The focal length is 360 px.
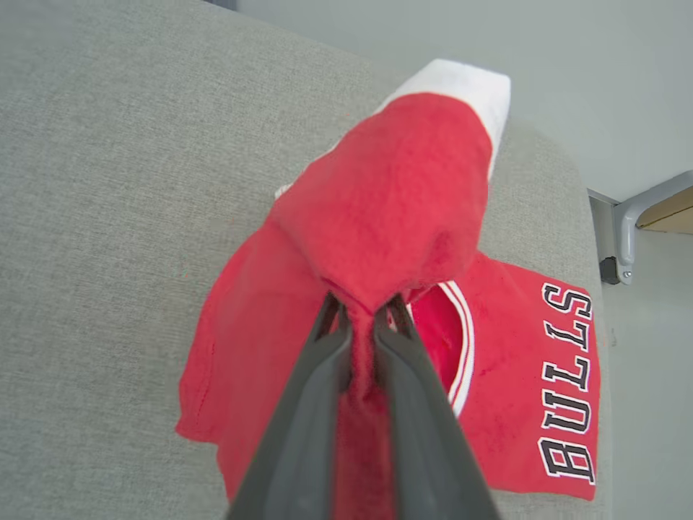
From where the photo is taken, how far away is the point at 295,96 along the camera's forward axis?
0.298m

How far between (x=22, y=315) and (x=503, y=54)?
2.201 feet

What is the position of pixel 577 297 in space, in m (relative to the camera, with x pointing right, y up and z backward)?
(0.204, -0.033, -0.310)

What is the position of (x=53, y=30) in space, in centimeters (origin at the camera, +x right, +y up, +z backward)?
(-21.6, 16.9, -25.1)

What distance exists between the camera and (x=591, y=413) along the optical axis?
27.0 centimetres

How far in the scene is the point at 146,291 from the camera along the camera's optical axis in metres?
0.216

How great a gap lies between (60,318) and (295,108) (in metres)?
0.220

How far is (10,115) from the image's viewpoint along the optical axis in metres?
0.221

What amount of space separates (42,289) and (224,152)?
0.462 ft

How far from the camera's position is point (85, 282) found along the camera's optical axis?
20.8 cm

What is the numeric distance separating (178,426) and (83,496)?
57 mm

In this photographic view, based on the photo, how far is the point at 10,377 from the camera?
186 mm

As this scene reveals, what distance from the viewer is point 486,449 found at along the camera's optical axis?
23.7 centimetres

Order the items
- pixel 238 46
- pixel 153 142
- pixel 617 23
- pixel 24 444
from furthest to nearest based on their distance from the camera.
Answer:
pixel 617 23 → pixel 238 46 → pixel 153 142 → pixel 24 444

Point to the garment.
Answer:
[393,188]

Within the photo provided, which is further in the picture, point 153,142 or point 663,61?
point 663,61

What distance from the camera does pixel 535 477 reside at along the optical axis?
243mm

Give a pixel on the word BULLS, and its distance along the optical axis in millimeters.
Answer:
[566,383], 270 millimeters

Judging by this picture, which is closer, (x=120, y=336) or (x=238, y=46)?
(x=120, y=336)

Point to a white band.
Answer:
(465, 83)
